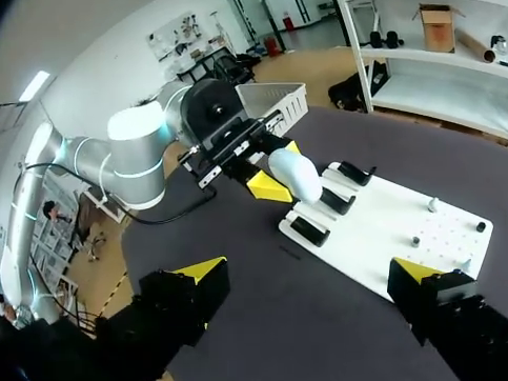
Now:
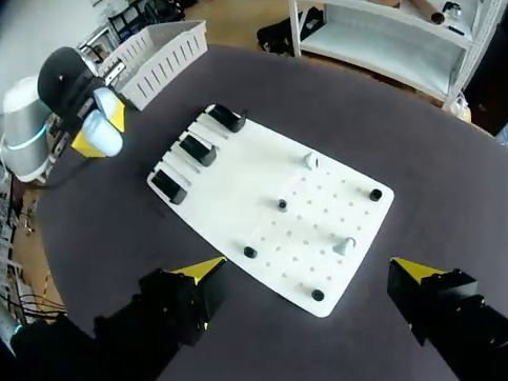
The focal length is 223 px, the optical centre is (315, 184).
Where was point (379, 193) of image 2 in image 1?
[483, 225]
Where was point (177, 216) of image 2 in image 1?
[315, 257]
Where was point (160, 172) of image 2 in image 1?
[299, 219]
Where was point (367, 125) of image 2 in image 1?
[466, 173]
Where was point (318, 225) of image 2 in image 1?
[442, 255]
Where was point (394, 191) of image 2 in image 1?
[493, 222]
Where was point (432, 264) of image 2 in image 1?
out of view
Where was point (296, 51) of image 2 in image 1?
[368, 107]
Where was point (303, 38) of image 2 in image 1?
[373, 93]
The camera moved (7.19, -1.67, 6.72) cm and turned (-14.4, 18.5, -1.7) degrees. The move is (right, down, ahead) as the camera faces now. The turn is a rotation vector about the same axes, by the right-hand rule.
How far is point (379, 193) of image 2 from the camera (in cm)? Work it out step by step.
In image 1: (483, 225)
Lens distortion: too large to triangulate
Estimated depth ~ 23.6 cm
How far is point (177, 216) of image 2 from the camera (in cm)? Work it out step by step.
In image 1: (315, 257)
Lens distortion: too large to triangulate
Estimated depth ~ 24.1 cm
